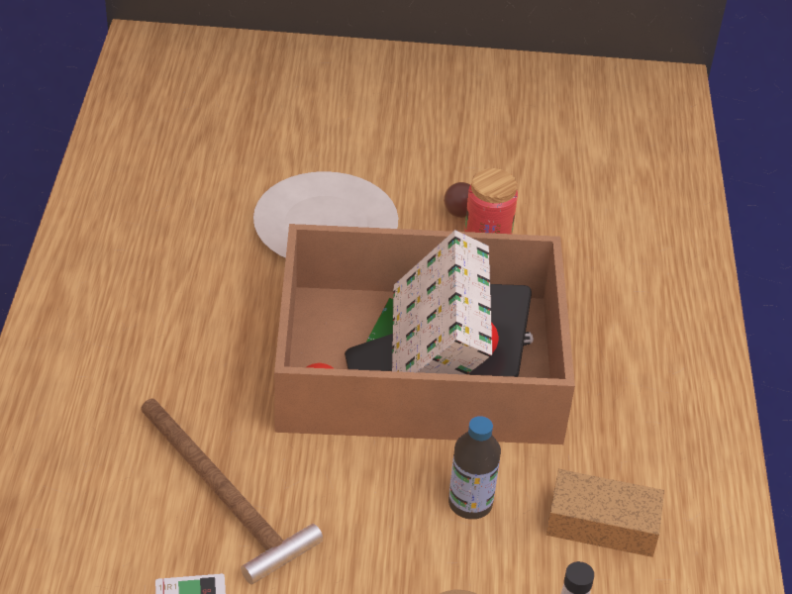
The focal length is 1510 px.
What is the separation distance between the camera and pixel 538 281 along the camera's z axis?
2268mm

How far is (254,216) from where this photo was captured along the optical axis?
237.8 centimetres

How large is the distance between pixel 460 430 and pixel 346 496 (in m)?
0.187

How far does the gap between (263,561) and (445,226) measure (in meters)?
0.725

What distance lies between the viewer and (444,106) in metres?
2.635

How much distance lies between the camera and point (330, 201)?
242.9cm

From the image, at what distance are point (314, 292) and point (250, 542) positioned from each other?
0.470 m

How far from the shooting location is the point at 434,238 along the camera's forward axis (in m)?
2.210

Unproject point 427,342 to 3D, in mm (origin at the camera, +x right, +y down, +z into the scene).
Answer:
(42, 61, 2050)

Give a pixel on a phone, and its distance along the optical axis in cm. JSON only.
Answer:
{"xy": [507, 329], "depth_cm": 218.7}

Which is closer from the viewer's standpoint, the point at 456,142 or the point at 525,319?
the point at 525,319

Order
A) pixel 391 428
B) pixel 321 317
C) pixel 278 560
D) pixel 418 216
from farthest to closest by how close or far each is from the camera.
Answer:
pixel 418 216
pixel 321 317
pixel 391 428
pixel 278 560

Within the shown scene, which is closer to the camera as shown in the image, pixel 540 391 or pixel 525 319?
pixel 540 391

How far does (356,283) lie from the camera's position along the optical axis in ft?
7.467

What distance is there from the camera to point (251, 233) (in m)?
2.371

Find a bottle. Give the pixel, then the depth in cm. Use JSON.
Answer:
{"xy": [474, 470], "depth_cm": 191.7}

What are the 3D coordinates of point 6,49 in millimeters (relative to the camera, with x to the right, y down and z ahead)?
(-995, -633, 3843)

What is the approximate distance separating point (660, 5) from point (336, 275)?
0.855 metres

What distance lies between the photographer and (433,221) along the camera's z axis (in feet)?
7.917
